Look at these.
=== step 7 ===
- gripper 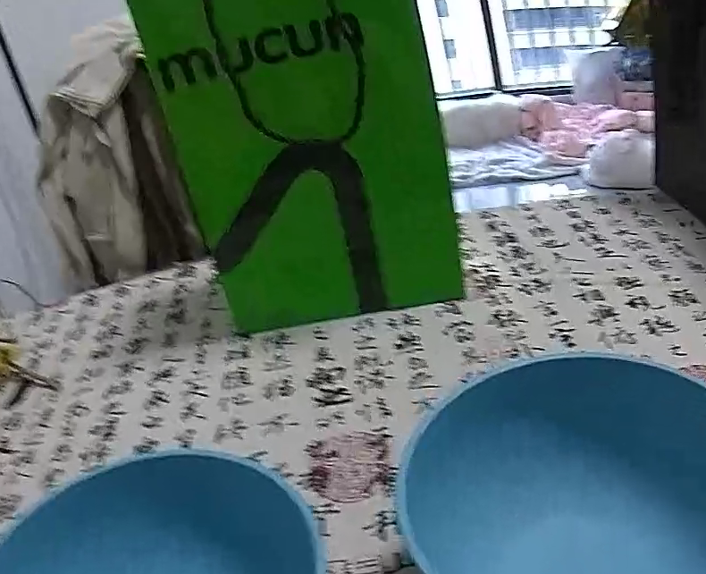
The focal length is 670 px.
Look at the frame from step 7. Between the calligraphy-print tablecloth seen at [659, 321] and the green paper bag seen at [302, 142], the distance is two hundred seventy-two millimetres.
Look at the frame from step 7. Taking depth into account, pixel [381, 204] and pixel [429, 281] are seventy-one millimetres apart.
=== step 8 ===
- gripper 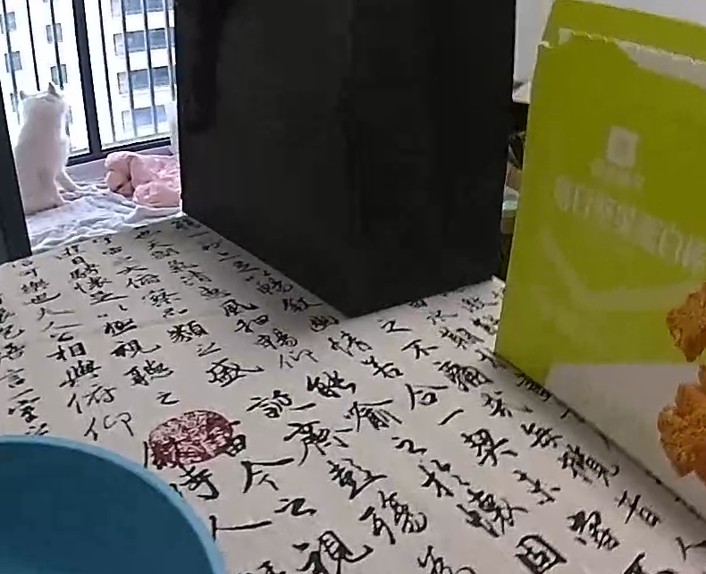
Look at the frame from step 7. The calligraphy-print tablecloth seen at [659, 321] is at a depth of four hundred thirty-eight millimetres.
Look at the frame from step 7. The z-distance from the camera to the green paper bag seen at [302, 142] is four hundred forty-one millimetres.
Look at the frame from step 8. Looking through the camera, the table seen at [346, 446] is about three hundred six millimetres away.
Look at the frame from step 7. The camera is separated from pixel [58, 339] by five hundred seventy-seven millimetres.
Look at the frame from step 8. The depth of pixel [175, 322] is four hundred twelve millimetres.
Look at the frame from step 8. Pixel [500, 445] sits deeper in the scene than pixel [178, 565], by one hundred fifty-three millimetres.
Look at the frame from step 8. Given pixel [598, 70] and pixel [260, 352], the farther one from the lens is pixel [260, 352].
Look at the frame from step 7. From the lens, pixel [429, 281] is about four hundred ninety-four millimetres away.
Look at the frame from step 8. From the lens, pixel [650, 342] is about two hundred ninety millimetres away.
